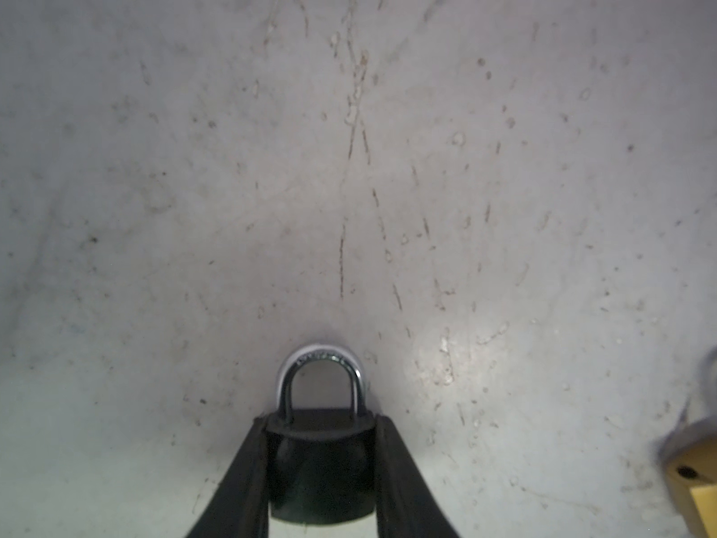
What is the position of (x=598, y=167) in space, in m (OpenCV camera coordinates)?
(0.065, -0.026, 0.092)

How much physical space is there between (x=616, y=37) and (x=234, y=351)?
13.2 centimetres

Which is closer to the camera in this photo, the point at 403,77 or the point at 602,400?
the point at 403,77

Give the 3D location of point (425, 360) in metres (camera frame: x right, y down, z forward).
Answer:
(0.020, 0.026, 0.097)

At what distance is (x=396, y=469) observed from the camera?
2.93 inches

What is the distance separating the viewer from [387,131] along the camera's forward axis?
84 millimetres

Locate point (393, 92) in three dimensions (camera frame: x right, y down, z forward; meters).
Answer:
(0.009, -0.044, 0.083)

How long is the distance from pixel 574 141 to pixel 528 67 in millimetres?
23

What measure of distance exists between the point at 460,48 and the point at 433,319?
7.0cm

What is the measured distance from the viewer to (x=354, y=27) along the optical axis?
0.258ft

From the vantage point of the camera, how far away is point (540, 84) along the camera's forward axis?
86 mm

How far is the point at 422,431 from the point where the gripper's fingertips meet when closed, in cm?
3.3

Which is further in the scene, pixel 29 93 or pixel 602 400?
pixel 602 400

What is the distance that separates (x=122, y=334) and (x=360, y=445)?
3.08 inches

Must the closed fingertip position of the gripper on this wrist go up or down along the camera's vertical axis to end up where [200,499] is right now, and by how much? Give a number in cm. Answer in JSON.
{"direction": "down", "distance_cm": 2.3}

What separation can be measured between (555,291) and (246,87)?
10.3cm

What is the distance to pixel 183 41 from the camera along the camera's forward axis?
7.5 centimetres

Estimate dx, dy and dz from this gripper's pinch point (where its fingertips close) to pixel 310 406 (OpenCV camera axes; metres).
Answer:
(-0.004, -0.009, 0.002)

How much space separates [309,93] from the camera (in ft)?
0.263

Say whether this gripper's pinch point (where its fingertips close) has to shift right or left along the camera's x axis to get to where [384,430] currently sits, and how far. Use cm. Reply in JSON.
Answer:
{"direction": "right", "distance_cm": 1.9}

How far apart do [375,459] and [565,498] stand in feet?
0.231

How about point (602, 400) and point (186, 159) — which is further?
point (602, 400)

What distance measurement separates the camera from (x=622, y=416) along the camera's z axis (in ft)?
0.349

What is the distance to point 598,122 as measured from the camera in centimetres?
9.0

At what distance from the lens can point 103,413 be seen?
8.9 centimetres
